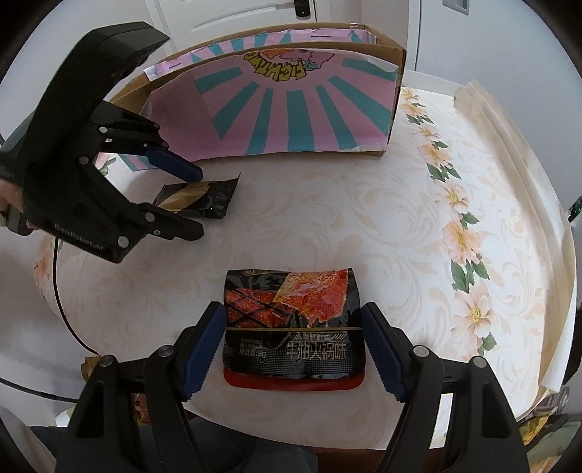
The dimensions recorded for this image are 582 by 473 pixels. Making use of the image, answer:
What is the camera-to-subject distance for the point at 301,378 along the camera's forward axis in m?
0.097

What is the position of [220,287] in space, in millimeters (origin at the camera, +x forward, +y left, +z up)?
(139, 46, -25)

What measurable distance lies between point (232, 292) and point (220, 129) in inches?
5.58

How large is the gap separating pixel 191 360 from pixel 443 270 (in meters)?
0.151

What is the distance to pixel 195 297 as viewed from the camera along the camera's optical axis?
138 millimetres

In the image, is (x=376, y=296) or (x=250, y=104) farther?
(x=250, y=104)

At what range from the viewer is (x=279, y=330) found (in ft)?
0.357

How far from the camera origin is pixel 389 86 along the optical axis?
0.372 ft

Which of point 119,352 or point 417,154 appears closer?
point 119,352

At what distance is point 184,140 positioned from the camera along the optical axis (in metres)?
0.180

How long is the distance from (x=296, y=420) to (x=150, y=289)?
0.137m

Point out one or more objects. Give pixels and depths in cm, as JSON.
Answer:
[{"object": "cardboard box", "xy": [397, 91], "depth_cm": 11.7}]

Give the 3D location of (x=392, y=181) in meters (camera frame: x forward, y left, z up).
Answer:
(0.162, -0.082, 0.054)

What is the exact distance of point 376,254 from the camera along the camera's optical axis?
0.136 m

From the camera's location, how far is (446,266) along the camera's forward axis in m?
0.124

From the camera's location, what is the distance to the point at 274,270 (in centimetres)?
14.0

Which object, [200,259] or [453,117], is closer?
[200,259]

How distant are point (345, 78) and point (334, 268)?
0.426 ft
